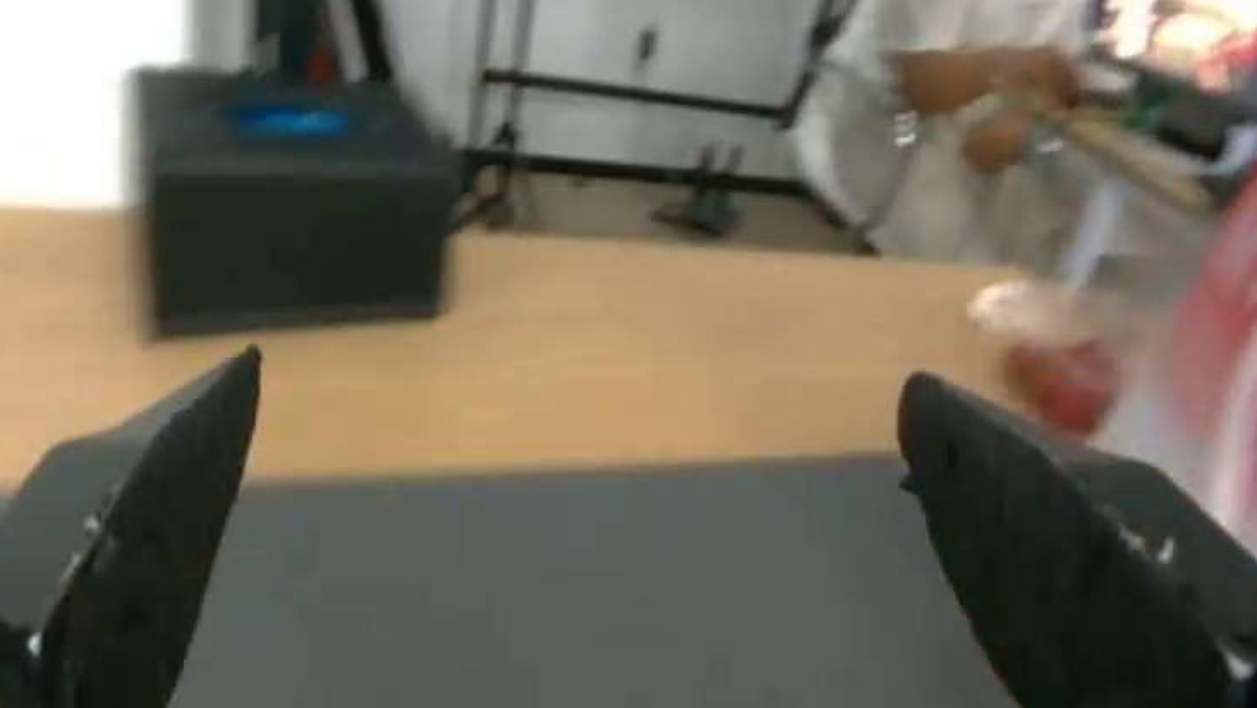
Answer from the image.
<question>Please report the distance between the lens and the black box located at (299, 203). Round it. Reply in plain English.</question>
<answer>From the viewpoint of this photo, the black box located at (299, 203) is 52 cm away.</answer>
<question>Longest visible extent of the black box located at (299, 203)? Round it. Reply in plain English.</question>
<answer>The span of the black box located at (299, 203) along its longest direction is 20 cm.</answer>
